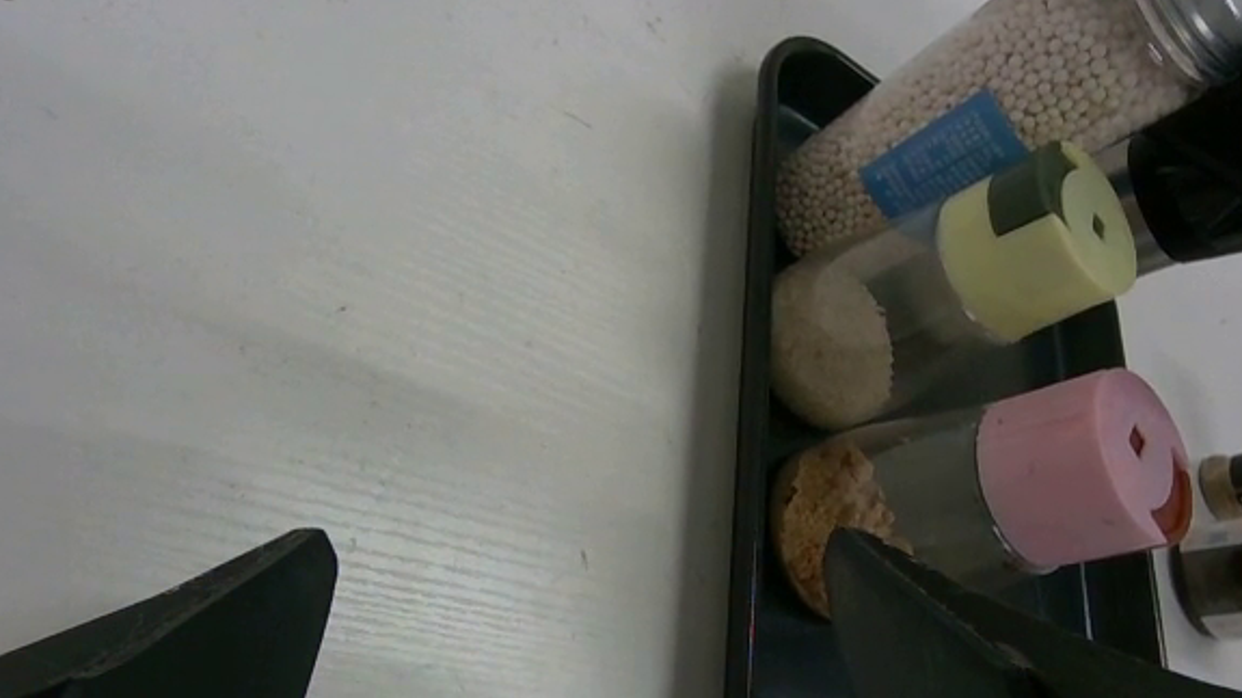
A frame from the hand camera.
Query: Judging by the image, how wide do you think the yellow cap at pixel (x=1040, y=238) is?
A. 2 inches
B. 5 inches
Result: A
Query: I'm wondering how far the yellow cap at pixel (x=1040, y=238) is from the tray at pixel (x=744, y=465).
A. 4 inches
B. 8 inches
Result: A
Query: When you look at this picture and think about how far things are from the camera, which would you say is nearer, the tray or the yellow cap at pixel (x=1040, y=238)?
A. the yellow cap
B. the tray
Result: A
Query: Find the depth of the pink cap at pixel (x=1083, y=476).
A. 24 inches
B. 8 inches
C. 12 inches
D. 17 inches
Result: B
